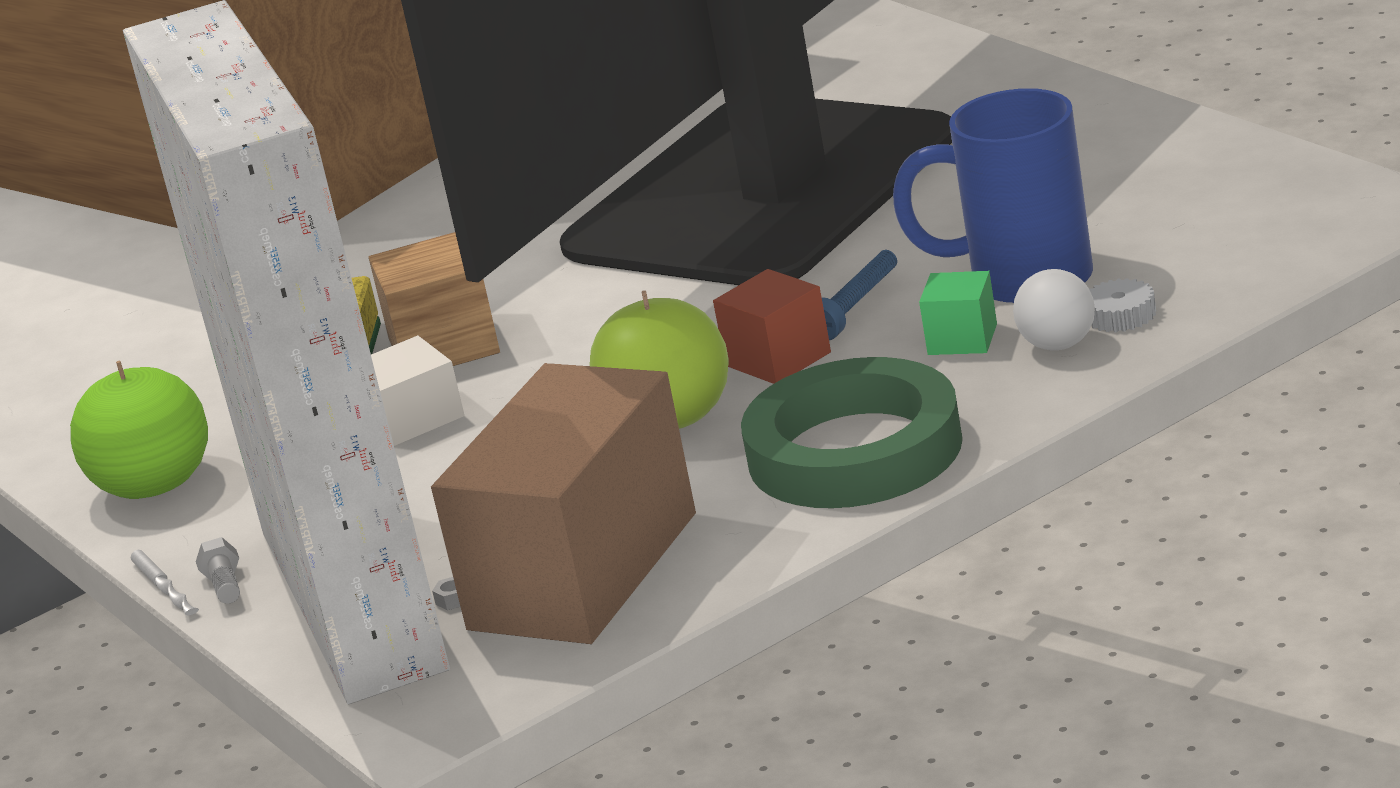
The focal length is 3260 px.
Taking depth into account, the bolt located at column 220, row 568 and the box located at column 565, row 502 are 0.22 metres apart.
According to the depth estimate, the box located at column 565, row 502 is 1.52 metres from the camera.
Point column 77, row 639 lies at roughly 3.20 metres from the camera.
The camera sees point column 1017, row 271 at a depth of 1.77 metres.
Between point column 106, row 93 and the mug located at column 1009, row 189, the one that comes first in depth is the mug located at column 1009, row 189.
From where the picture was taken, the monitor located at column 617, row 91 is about 1.81 metres away.
